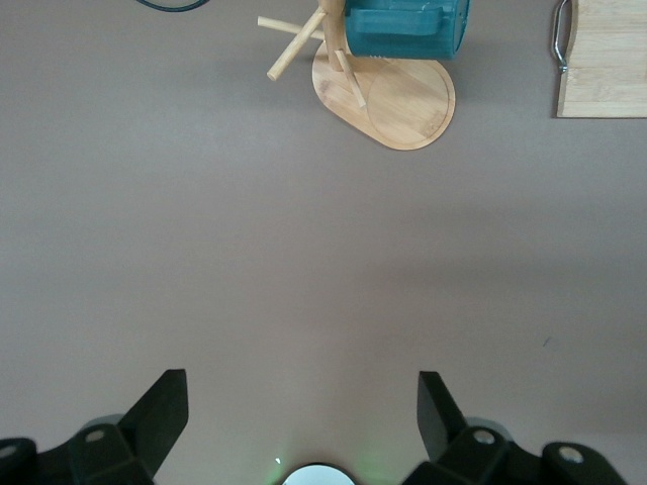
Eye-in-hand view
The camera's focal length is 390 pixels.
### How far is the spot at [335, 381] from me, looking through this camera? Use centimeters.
Estimated at 68 cm.

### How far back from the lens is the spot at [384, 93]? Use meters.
Estimated at 0.57 m.

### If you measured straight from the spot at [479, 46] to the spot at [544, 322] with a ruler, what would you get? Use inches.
About 18 in.

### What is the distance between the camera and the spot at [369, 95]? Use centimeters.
The camera is 57 cm from the spot at [369, 95].

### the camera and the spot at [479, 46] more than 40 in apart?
no

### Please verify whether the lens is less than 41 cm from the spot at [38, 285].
no

